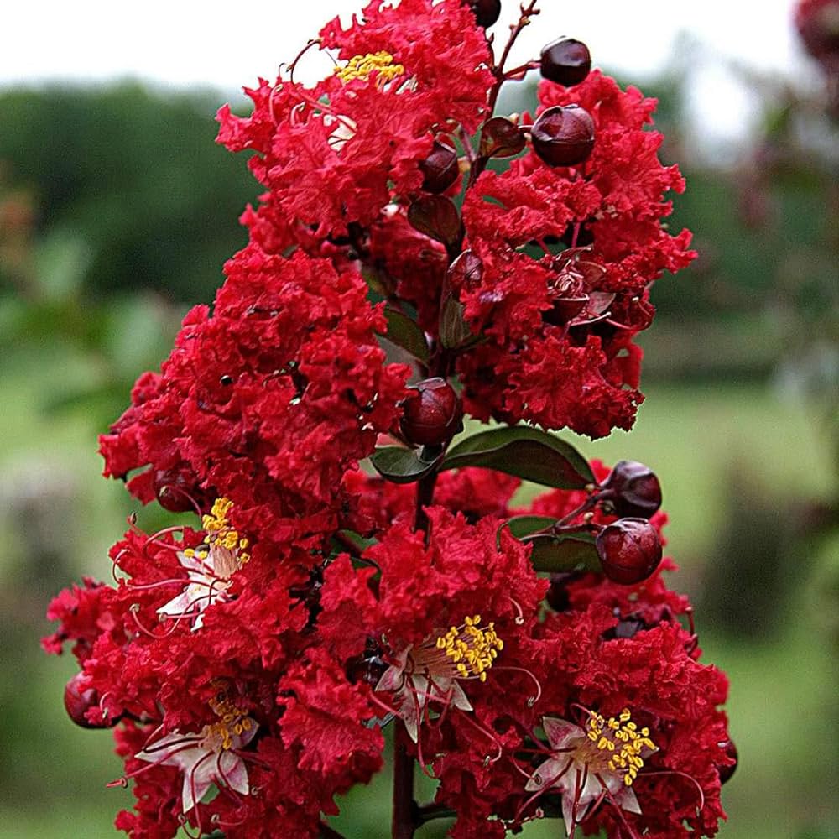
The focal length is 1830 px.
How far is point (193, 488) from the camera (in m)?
0.28
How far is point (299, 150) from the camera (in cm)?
26.7
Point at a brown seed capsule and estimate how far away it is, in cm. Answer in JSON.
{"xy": [432, 414], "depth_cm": 26.6}
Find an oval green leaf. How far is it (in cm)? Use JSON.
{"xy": [523, 457], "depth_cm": 28.8}
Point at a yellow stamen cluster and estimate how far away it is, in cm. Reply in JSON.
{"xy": [621, 742], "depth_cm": 27.2}
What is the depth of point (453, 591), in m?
0.26
